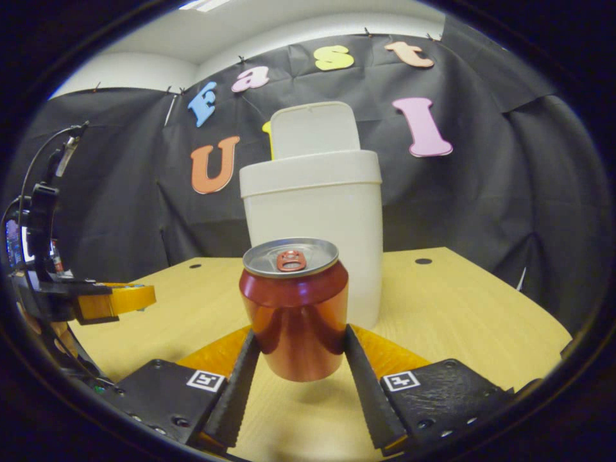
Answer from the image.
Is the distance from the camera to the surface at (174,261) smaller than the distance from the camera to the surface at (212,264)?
No.

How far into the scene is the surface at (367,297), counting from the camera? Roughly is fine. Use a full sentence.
The surface at (367,297) lies at roughly 27 cm from the camera.

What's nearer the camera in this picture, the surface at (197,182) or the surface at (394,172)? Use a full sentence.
Between the surface at (197,182) and the surface at (394,172), the one that comes first in depth is the surface at (394,172).

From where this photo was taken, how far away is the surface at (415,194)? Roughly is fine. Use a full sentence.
From where the picture was taken, the surface at (415,194) is about 64 cm away.

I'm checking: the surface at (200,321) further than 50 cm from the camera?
No.

